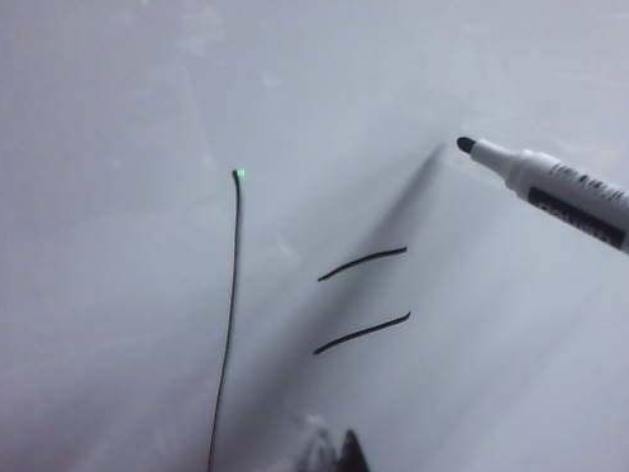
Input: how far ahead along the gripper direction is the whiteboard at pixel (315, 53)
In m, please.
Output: about 0.092m
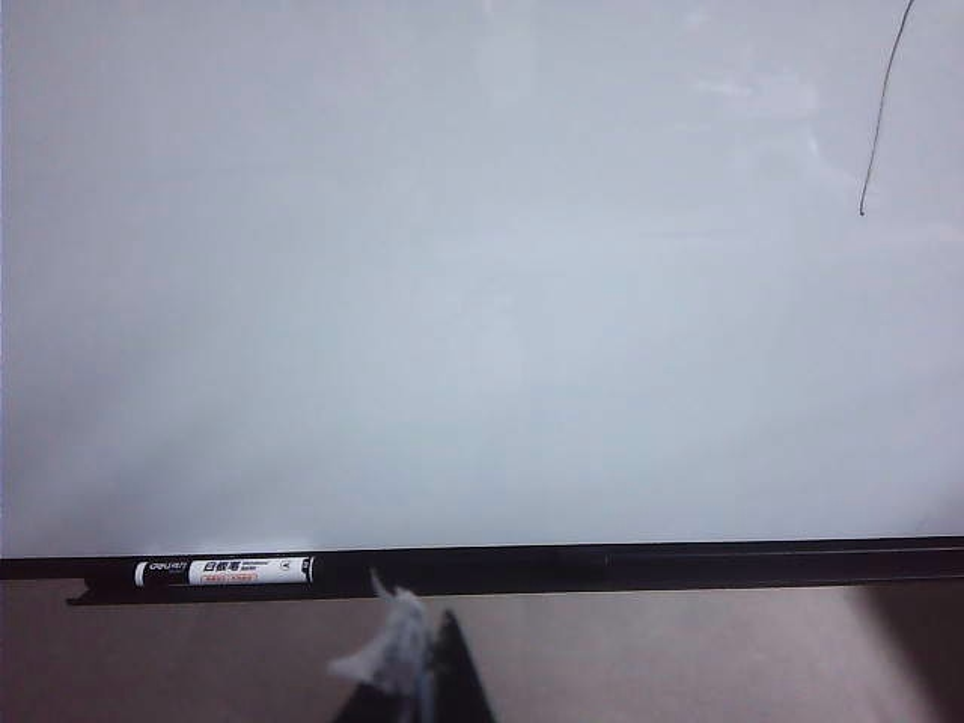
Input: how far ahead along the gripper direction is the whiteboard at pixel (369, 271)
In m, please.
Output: about 0.291m
